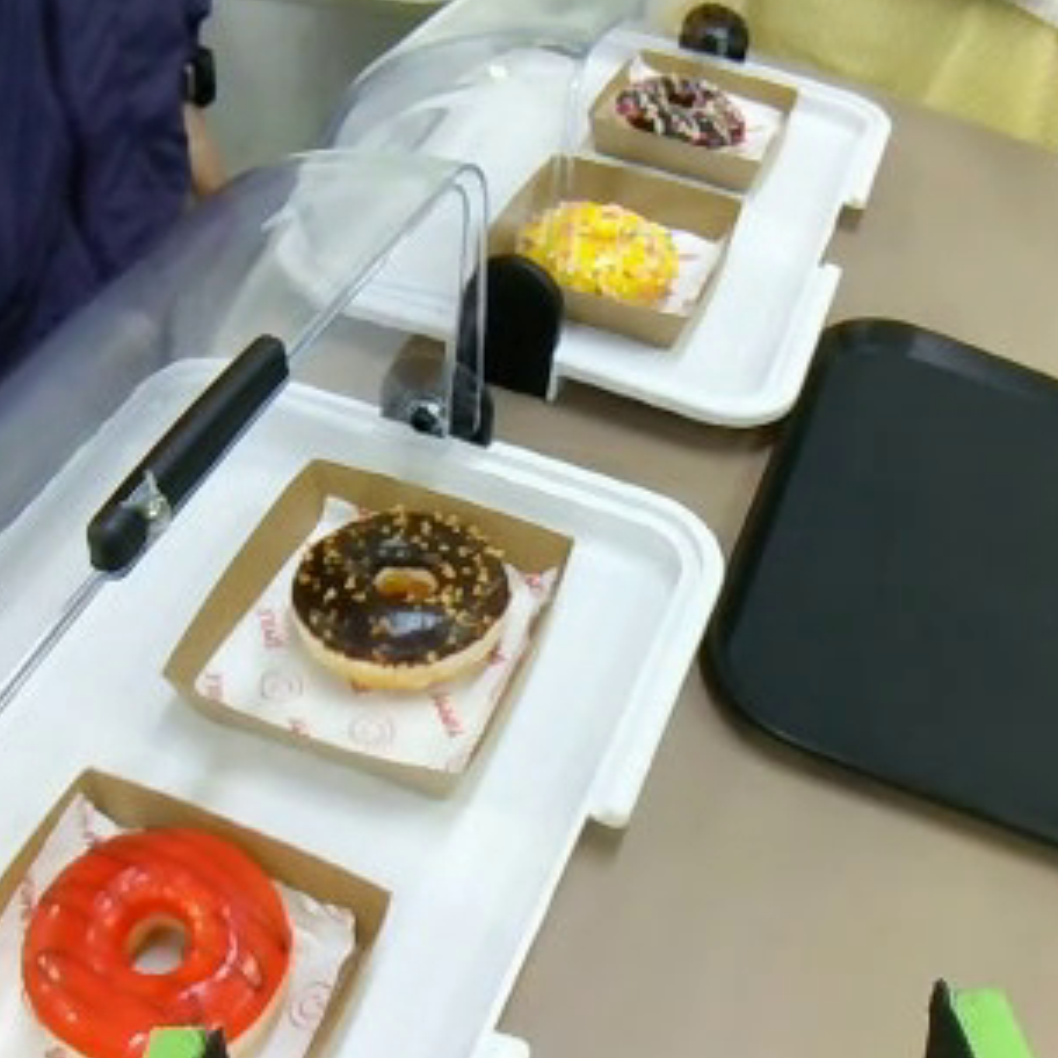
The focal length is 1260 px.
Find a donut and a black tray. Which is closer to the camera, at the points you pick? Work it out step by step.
Donut: pixel (186, 885), depth ≈ 43.1 cm
Black tray: pixel (976, 596), depth ≈ 60.7 cm
Comparison: 43.1 < 60.7
Closer to the camera: donut
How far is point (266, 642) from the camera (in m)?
0.54
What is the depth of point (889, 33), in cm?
120.9
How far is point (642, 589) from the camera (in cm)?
57.9
